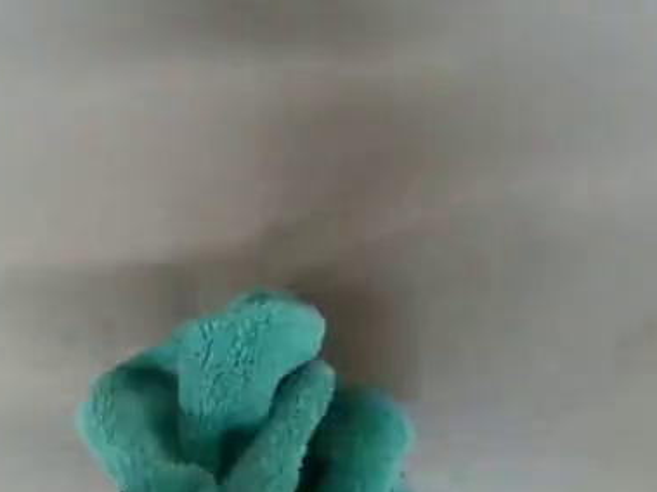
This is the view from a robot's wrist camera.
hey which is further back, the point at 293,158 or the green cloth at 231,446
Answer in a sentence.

That would be the point at 293,158.

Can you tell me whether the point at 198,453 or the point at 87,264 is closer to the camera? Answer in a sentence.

The nearer one is the point at 198,453.

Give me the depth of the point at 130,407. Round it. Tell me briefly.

13 centimetres or so.

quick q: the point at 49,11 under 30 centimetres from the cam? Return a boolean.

true

